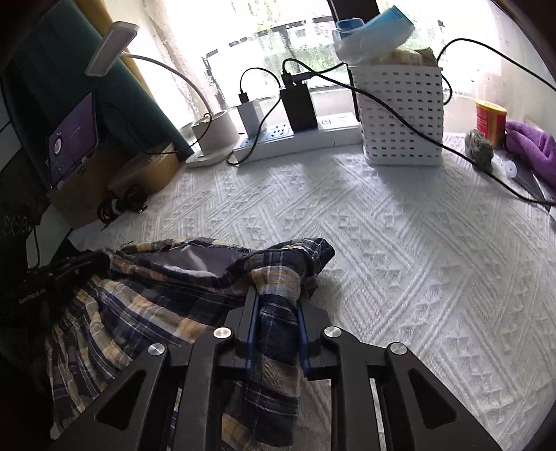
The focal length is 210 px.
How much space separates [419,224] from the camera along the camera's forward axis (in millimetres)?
146

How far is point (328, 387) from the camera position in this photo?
0.324ft

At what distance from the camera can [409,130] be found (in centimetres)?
16.5

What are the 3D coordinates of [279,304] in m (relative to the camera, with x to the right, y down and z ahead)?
(0.002, 0.030, 0.091)

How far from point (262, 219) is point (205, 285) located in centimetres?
10.3

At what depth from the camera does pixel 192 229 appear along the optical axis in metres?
0.240

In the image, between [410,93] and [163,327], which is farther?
[410,93]

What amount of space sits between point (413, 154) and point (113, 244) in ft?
1.458

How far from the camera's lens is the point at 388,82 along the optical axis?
0.450ft

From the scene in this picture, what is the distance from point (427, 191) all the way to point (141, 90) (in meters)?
0.460

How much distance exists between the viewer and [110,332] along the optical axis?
0.361 ft

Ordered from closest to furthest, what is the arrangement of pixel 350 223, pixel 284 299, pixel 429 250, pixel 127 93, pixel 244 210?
pixel 284 299 → pixel 429 250 → pixel 350 223 → pixel 244 210 → pixel 127 93

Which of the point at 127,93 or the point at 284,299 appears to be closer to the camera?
the point at 284,299

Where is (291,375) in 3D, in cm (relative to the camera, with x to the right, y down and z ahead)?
(0.7, 6.1, 8.0)

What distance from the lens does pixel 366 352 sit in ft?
0.220

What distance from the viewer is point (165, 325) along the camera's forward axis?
0.362 ft

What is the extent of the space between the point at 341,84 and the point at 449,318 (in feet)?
0.725

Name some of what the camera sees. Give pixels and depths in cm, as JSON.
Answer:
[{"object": "plaid pants", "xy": [146, 295], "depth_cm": 13.3}, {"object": "bedspread", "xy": [400, 243], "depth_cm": 14.4}]
